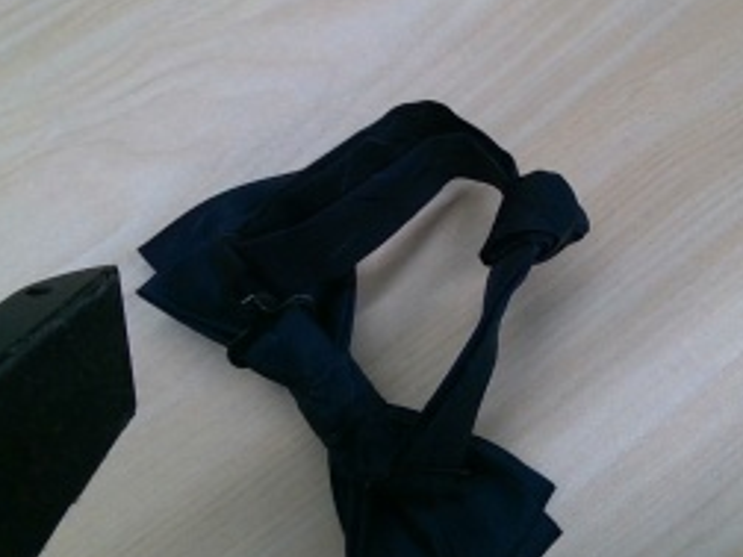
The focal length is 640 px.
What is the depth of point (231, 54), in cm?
17.5
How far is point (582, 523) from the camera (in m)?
0.158
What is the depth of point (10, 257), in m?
0.163
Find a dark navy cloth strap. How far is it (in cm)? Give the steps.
Position in the image: (449, 531)
Opposite edges: (309, 169), (549, 540)
Span in pixels = √((549 - 309)² + (540 - 169)²) = 442 px
Actual span ≈ 10.5 cm
Distance from the camera = focal length × actual span / span in pixels = 640 × 10.5 / 442 = 15.2 cm
